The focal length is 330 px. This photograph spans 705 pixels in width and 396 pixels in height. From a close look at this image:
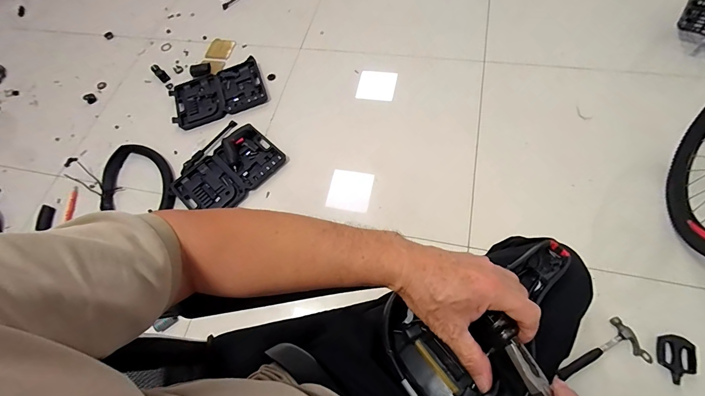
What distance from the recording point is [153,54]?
62.44 inches

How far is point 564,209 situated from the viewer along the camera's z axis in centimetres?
108.8

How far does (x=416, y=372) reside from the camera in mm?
357

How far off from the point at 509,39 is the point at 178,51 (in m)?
1.497

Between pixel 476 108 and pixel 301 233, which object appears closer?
pixel 301 233

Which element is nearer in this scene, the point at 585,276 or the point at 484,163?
the point at 585,276

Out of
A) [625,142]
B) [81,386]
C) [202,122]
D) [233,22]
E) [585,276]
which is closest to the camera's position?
[81,386]

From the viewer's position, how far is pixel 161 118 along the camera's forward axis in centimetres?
140.1

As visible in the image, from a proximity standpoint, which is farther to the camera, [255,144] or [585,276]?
[255,144]

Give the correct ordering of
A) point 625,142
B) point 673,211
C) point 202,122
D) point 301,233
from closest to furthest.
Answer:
1. point 301,233
2. point 673,211
3. point 625,142
4. point 202,122

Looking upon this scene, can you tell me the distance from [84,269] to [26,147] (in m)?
1.755

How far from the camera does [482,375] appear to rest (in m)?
0.303

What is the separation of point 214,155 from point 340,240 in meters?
1.098

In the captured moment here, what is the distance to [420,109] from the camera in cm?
125.5

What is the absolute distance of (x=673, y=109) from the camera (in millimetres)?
1193

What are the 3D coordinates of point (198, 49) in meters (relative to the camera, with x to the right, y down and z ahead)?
(-0.723, -0.696, 1.543)

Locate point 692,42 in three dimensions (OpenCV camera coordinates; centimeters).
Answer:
(124.5, -57.0, 119.7)

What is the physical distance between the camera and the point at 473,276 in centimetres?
30.8

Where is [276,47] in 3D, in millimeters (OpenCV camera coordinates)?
(-344, -684, 1498)

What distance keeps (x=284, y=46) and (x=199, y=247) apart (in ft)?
4.632

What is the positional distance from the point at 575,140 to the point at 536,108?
17.0cm

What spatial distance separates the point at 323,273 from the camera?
1.038 feet

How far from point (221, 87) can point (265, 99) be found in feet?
0.679
